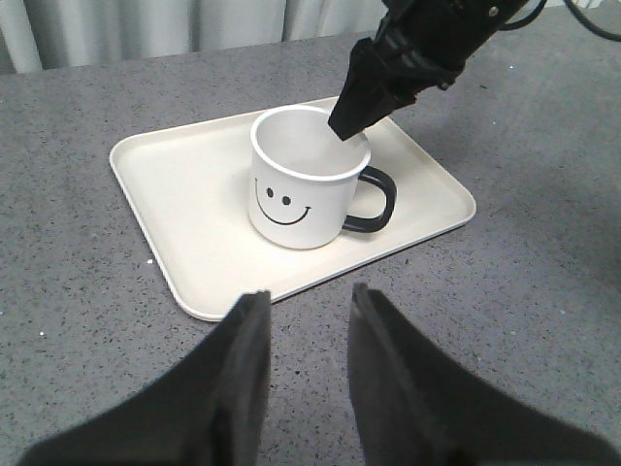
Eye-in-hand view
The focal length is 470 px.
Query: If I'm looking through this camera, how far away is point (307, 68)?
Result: That's 62.5 centimeters.
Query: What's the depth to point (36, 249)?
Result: Depth: 36.0 centimeters.
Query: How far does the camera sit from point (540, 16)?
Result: I'd estimate 91.1 centimeters.
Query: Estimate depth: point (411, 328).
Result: Point (411, 328) sits about 9.5 centimeters away.
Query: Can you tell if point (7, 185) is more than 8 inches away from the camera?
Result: Yes
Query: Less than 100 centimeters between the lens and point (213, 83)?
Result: Yes
